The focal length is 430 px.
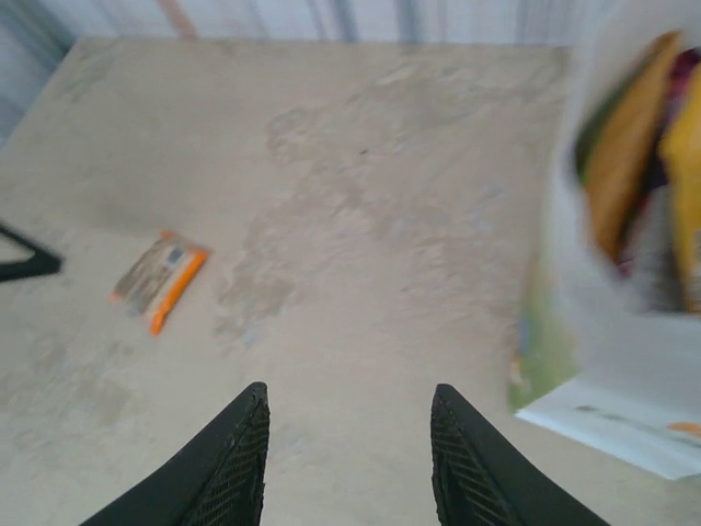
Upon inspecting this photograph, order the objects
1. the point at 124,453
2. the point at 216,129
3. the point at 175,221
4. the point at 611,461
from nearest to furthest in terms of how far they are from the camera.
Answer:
1. the point at 611,461
2. the point at 124,453
3. the point at 175,221
4. the point at 216,129

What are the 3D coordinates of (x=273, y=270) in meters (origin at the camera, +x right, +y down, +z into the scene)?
(-0.078, 0.010, 0.451)

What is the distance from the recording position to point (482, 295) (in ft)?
1.262

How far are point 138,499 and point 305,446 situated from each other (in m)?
0.339

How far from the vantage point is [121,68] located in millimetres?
673

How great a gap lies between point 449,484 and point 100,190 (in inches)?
24.21

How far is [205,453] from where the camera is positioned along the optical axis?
0.225 feet

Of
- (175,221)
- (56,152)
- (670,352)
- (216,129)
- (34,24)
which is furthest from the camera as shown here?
(34,24)

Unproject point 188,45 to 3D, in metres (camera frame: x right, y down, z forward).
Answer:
(-0.242, -0.327, 0.651)

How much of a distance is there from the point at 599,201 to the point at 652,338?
0.358 ft

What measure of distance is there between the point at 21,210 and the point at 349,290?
49.9 centimetres

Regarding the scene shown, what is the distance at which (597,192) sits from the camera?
0.208 meters

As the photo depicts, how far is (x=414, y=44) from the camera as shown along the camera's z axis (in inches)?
20.88

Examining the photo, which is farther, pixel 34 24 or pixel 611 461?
pixel 34 24

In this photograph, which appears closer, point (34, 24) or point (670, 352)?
point (670, 352)

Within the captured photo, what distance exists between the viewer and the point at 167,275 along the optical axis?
1.526 ft

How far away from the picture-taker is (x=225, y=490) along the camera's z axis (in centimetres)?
6.9

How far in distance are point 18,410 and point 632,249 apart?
0.580m

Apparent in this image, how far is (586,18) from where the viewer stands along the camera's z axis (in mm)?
438

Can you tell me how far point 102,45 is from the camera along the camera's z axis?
0.714 metres

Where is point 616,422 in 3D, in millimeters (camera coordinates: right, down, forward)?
(135, 81, 215)

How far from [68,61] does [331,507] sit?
31.30 inches

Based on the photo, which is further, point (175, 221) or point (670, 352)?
point (175, 221)
